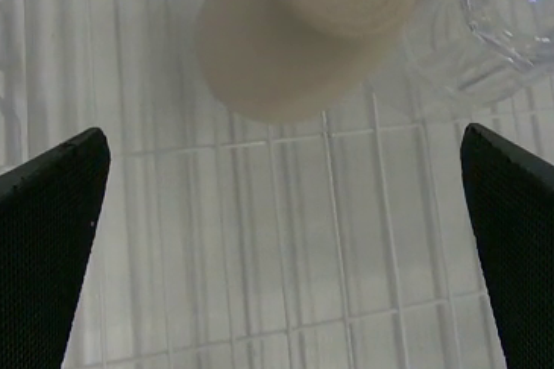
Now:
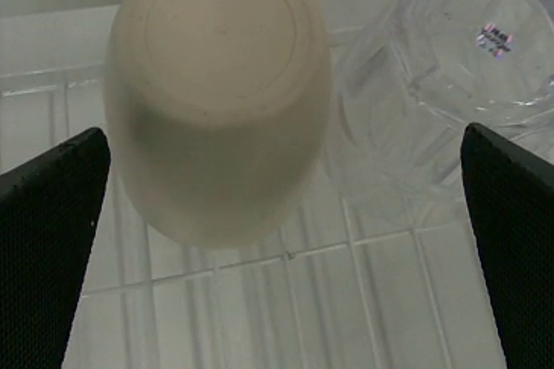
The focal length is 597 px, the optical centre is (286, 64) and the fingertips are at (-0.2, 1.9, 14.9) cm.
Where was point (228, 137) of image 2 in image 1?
[344, 45]
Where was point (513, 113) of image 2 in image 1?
[534, 44]
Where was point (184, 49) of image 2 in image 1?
out of view
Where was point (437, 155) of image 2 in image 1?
[471, 69]
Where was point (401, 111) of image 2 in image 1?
[451, 33]
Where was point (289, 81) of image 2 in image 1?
[393, 7]
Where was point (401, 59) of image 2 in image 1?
out of view
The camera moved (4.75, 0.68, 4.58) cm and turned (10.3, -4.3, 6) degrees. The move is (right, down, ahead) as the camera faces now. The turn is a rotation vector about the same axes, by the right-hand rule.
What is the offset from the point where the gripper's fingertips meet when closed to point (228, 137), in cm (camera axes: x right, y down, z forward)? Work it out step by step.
In image 1: (344, 45)
Lens distortion: small
With the camera's turn undone = (344, 45) rotated by (-10.3, 4.3, -6) degrees = (394, 145)
Disparity in x = 394 − 228 = 166 px
Pixels from centre = 394 − 286 = 108 px
Depth = (focal length × move right − pixels from centre × move ahead) / disparity = (597 × 4.75 − 108 × 4.58) / 166 = (2835.75 − 494.64) / 166 = 2341.11 / 166 = 14.1 cm
Right of the camera = (x − centre x) × depth / focal length = (228 − 286) × 14.1 / 597 = -1.4 cm
Down from the camera = (y − centre y) × depth / focal length = (137 − 64) × 14.1 / 597 = 1.7 cm
Offset = (right, down, depth) − fingertips = (-1.4, 1.7, 14.1) − (-0.2, 1.9, 14.9) = (-1.2, -0.2, -0.8) cm
Between the fingers? yes
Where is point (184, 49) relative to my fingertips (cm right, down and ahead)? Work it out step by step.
In image 1: out of view, so can't triangulate
Depth ≈ 14.4 cm
Right of the camera = (x − centre x) × depth / focal length = (184 − 286) × 14.4 / 597 = -2.5 cm
Down from the camera = (y − centre y) × depth / focal length = (49 − 64) × 14.4 / 597 = -0.4 cm
Offset = (right, down, depth) − fingertips = (-2.5, -0.4, 14.4) − (-0.2, 1.9, 14.9) = (-2.3, -2.3, -0.5) cm
Between the fingers? no
